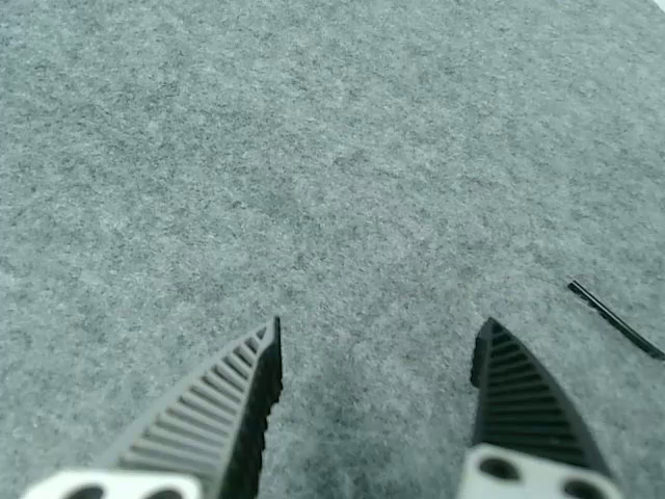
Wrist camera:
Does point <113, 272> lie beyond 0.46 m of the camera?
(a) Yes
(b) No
b
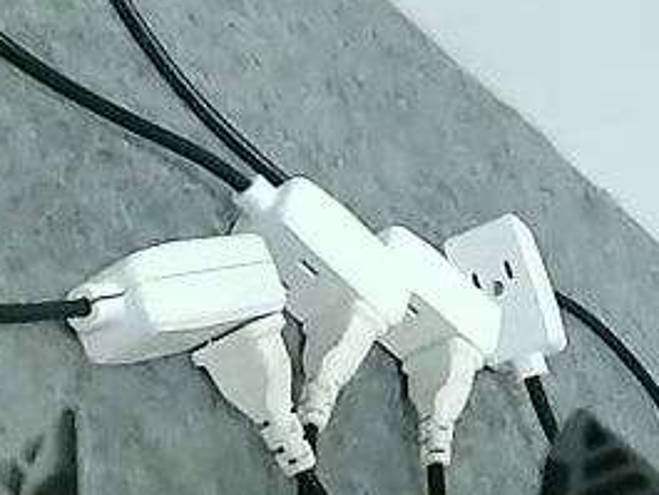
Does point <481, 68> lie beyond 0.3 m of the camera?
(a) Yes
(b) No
a
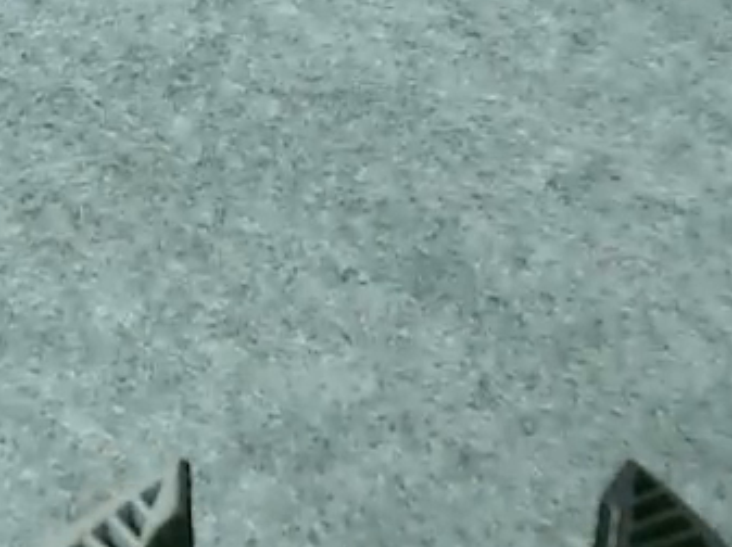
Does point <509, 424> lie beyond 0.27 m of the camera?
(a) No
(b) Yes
a
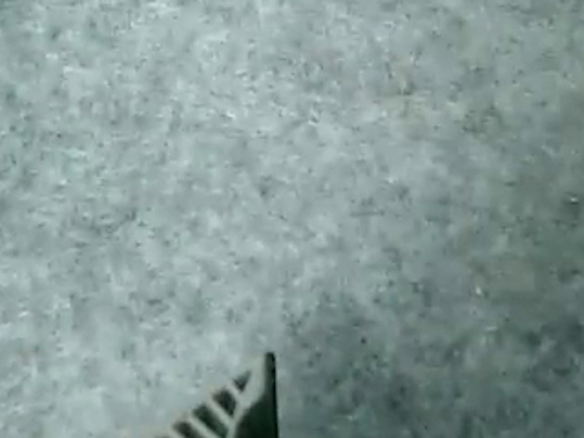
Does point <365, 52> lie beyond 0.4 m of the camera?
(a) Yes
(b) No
b
